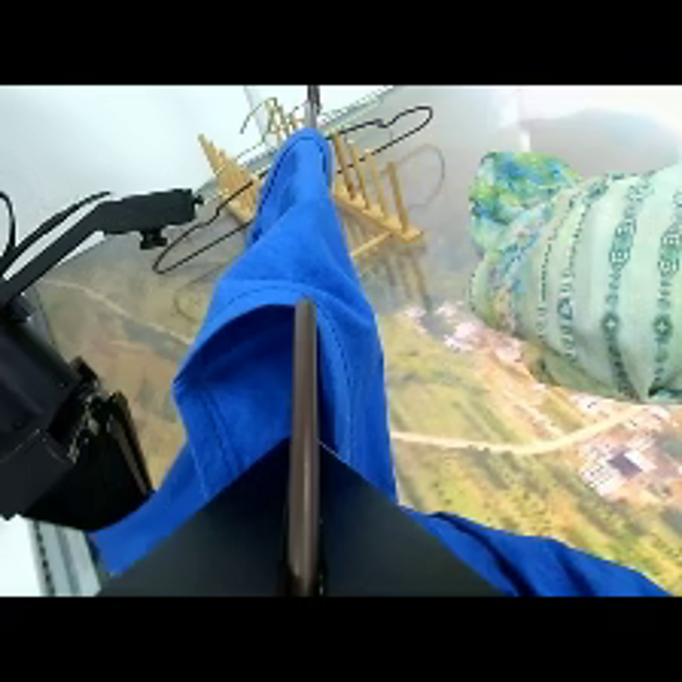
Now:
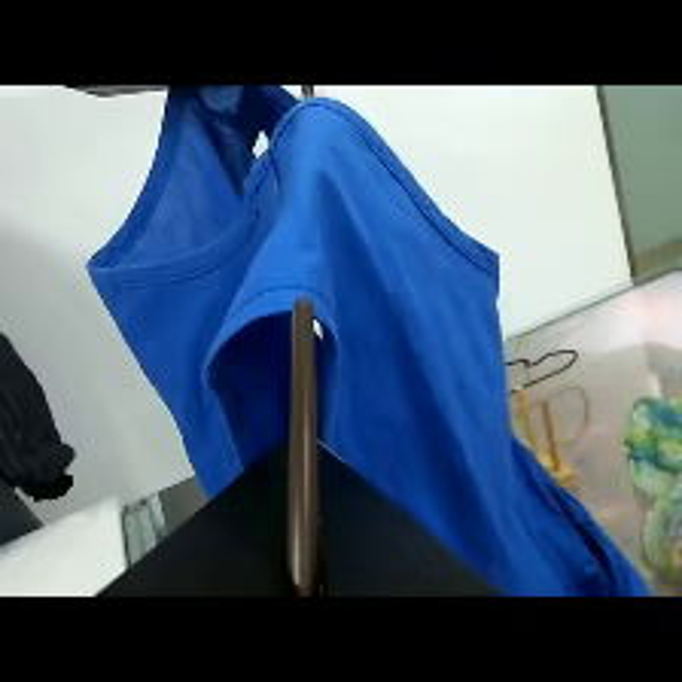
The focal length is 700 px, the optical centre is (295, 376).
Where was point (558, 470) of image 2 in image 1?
[406, 231]
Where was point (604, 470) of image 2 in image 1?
[448, 228]
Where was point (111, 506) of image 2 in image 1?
out of view
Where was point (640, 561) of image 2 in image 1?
[470, 311]
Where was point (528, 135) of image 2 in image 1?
out of view
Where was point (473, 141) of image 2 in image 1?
out of view
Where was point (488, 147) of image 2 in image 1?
out of view
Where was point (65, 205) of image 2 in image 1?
out of view
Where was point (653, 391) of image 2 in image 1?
[501, 144]
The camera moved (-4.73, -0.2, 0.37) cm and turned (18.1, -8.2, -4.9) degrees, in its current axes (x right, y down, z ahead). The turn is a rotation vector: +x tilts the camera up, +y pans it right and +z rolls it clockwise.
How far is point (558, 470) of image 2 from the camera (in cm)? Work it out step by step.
Same point in image 1: (406, 231)
Lens distortion: small
Corrected for the turn = (406, 231) rotated by (-18.1, 8.2, 4.9) degrees = (513, 468)
Disparity in x = 513 - 558 = -45 px
Pixels from centre = 513 - 295 = 218 px
Depth = (focal length * move right - pixels from centre * move ahead) / disparity = (700 * (-4.73) - 218 * 0.37) / (-45) = (-3311 - 80.66) / (-45) = -3391.66 / (-45) = 75.4 cm
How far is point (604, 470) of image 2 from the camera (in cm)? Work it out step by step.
Same point in image 1: (448, 228)
Lens distortion: small
Corrected for the turn = (448, 228) rotated by (-18.1, 8.2, 4.9) degrees = (558, 469)
Disparity in x = 558 - 604 = -46 px
Pixels from centre = 558 - 295 = 263 px
Depth = (focal length * move right - pixels from centre * move ahead) / disparity = (700 * (-4.73) - 263 * 0.37) / (-46) = (-3311 - 97.31) / (-46) = -3408.31 / (-46) = 74.1 cm
